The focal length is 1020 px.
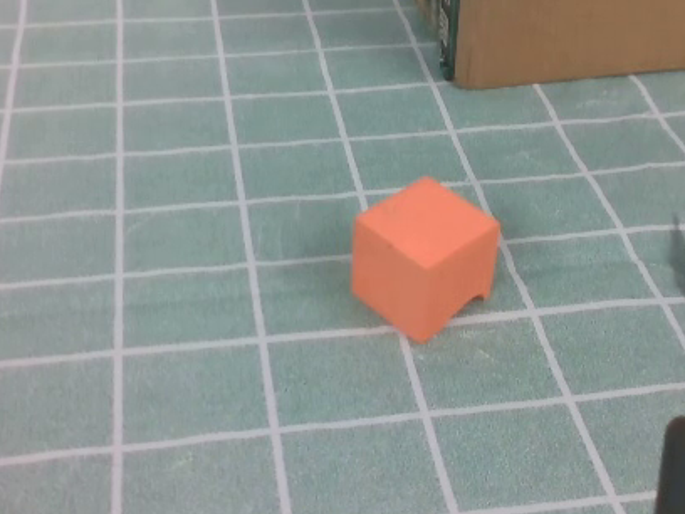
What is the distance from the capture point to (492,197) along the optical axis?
41.5 centimetres

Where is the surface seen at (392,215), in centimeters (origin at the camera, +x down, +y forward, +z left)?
(-1.4, 34.5, -1.7)

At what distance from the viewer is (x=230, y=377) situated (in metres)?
0.336

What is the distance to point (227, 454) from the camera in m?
0.312

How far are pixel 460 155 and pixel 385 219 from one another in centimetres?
10.6

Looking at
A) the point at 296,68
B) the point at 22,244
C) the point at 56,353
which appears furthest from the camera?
the point at 296,68

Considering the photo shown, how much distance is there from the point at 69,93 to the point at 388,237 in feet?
0.683

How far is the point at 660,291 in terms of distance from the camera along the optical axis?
0.371m

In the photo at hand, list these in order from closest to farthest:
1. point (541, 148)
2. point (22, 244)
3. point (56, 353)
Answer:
point (56, 353) < point (22, 244) < point (541, 148)

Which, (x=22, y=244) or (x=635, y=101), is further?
(x=635, y=101)

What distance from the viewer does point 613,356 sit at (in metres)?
0.345

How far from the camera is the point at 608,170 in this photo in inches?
16.93

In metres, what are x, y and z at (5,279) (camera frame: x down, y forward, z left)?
(0.008, 0.373, 0.122)

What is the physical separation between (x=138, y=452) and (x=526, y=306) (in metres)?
0.145

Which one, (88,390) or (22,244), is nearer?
(88,390)

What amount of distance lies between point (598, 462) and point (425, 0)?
0.925 feet

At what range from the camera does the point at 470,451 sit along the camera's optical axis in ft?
1.029

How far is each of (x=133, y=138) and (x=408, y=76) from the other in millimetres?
134

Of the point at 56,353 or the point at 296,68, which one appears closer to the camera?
the point at 56,353

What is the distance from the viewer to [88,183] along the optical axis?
41.9 centimetres

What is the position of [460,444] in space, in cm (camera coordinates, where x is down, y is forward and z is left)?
(5.8, 31.5, -3.7)

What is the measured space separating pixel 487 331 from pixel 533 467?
6.0 centimetres

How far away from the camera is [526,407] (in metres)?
0.327
